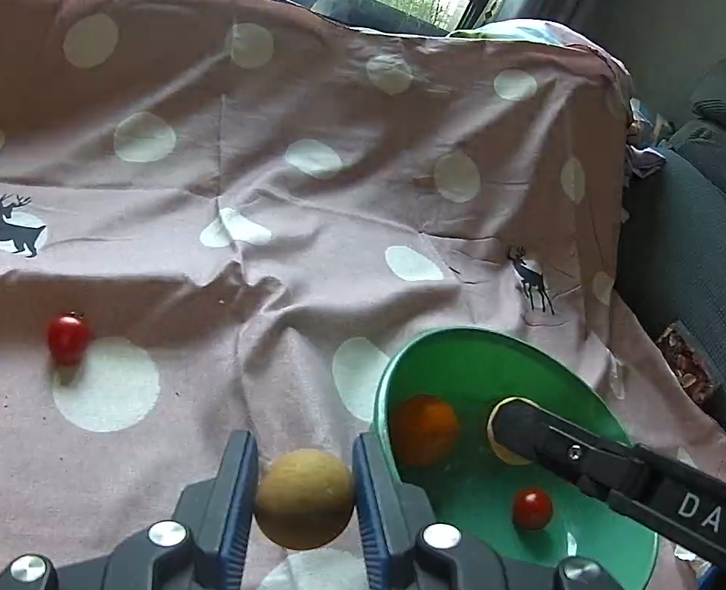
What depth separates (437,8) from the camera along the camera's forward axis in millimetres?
1276

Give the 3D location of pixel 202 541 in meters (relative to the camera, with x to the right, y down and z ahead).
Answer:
(-0.028, 0.044, 0.071)

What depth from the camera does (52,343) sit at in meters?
0.229

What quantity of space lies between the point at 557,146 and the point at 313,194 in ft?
1.191

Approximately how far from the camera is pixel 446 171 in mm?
597

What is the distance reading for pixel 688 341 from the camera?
1.858 ft

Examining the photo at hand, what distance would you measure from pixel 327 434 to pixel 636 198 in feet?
2.531

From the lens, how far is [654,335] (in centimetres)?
61.8

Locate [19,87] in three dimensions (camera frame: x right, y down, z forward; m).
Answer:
(-0.377, -0.248, 0.383)

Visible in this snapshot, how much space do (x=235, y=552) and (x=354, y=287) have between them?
1.116 feet

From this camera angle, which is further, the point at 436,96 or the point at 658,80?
the point at 658,80

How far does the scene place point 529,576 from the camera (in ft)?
0.228

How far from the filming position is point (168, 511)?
7.94 inches

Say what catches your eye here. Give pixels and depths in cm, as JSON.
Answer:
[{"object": "green bowl", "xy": [468, 357], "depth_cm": 30.9}, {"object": "tan round fruit", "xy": [304, 499], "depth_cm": 9.9}]

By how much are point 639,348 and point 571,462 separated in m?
0.599

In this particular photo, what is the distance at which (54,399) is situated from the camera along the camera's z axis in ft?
0.719

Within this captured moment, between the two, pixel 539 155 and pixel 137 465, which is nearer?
pixel 137 465

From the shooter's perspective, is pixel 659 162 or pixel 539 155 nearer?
pixel 539 155
